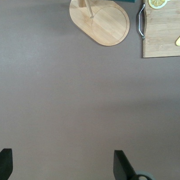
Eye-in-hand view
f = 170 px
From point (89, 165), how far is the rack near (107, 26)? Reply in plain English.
From point (89, 165) to the rack near (107, 26) it is 52.3 centimetres.
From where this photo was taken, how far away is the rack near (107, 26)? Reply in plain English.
Relative to the camera, the rack near (107, 26) sits at a depth of 59.5 centimetres.
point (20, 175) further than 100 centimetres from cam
no
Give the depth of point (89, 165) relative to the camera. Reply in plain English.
From the viewpoint of this photo, point (89, 165) is 67.4 centimetres away.
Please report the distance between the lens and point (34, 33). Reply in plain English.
The distance between the lens and point (34, 33) is 58.8 centimetres.
